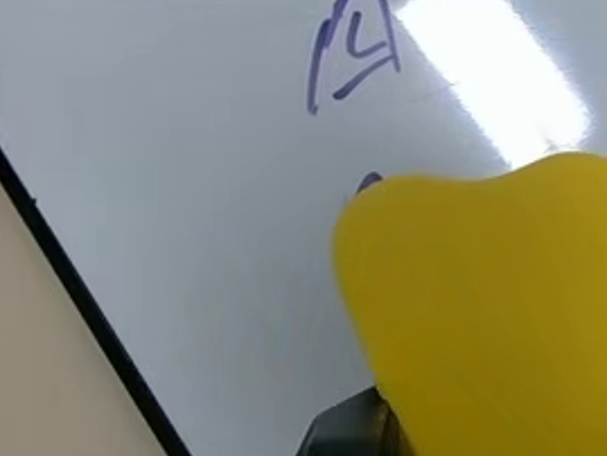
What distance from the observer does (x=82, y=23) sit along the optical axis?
0.763 ft

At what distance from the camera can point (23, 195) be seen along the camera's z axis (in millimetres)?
223

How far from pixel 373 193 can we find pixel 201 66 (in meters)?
0.127

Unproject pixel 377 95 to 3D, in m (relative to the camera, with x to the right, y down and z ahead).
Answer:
(0.017, -0.029, 0.205)

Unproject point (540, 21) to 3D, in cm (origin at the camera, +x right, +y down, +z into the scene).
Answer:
(5.2, -4.6, 19.8)

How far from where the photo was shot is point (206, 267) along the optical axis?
211mm

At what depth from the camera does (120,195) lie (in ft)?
0.726

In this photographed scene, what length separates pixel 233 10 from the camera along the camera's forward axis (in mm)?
221

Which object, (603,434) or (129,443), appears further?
(129,443)

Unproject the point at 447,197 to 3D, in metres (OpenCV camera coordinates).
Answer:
(0.016, -0.003, 0.098)

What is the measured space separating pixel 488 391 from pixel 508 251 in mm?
15

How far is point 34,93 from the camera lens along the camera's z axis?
0.233m

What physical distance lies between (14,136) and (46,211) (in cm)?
2.2

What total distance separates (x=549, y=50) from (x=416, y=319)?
0.403 feet

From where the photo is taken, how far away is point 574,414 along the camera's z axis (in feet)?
0.274

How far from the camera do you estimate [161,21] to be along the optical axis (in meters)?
0.226

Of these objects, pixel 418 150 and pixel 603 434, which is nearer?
pixel 603 434

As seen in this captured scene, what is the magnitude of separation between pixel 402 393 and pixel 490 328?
1.1 cm

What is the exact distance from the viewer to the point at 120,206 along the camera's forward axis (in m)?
0.221

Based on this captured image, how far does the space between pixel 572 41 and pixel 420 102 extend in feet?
0.117
